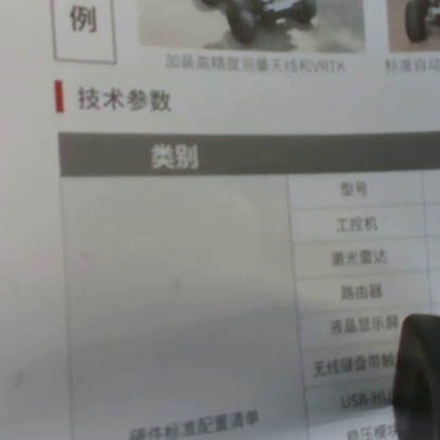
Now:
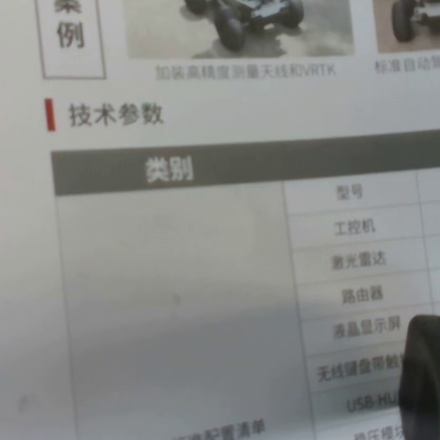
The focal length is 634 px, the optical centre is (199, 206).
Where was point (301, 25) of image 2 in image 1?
[313, 21]
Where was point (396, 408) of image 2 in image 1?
[390, 407]
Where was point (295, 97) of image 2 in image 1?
[303, 92]
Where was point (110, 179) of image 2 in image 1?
[115, 163]
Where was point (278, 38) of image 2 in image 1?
[289, 32]
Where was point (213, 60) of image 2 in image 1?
[223, 51]
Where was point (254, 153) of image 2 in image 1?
[259, 145]
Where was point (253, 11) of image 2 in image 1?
[265, 4]
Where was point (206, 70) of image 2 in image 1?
[216, 60]
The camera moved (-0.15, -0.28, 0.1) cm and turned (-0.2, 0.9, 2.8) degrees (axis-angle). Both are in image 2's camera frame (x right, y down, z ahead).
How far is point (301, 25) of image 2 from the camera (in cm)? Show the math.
In image 1: (313, 21)
Lens distortion: small
With the camera's turn undone = (313, 21) rotated by (0.2, -0.9, -2.8) degrees = (294, 14)
Parallax in y = 14 - 25 = -11 px
Pixels from centre = 14 - 206 = -192 px
Depth = (focal length * move down - pixels from centre * move ahead) / parallax = (634 * (-0.28) - (-192) * 0.1) / (-11) = (-177.52 - (-19.2)) / (-11) = -158.32 / (-11) = 14.4 cm
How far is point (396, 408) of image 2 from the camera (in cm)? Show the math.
In image 1: (390, 407)
Lens distortion: small
With the camera's turn undone = (390, 407) rotated by (0.2, -0.9, -2.8) degrees = (388, 394)
Parallax in y = 394 - 408 = -14 px
Pixels from centre = 394 - 206 = 188 px
Depth = (focal length * move down - pixels from centre * move ahead) / parallax = (634 * (-0.28) - 188 * 0.1) / (-14) = (-177.52 - 18.8) / (-14) = -196.32 / (-14) = 14.0 cm
